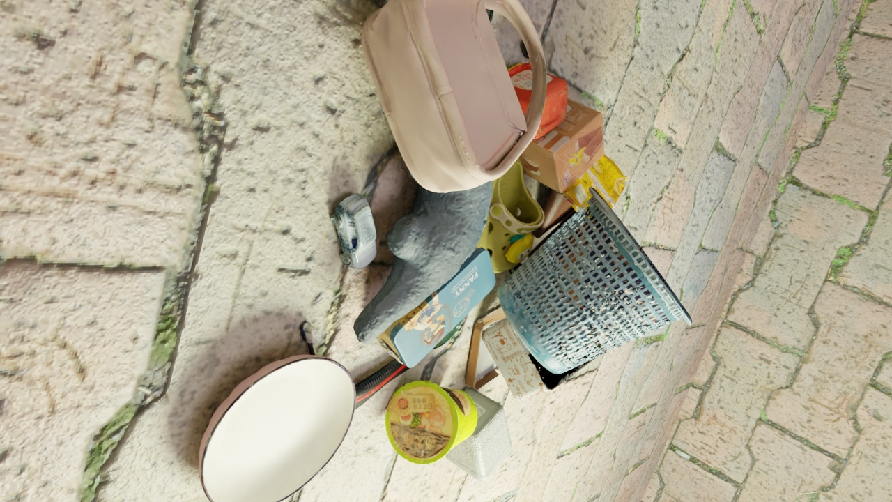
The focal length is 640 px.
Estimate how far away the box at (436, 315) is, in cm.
82.0
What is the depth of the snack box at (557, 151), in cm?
88.0
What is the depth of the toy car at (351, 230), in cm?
69.6
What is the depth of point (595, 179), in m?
0.94
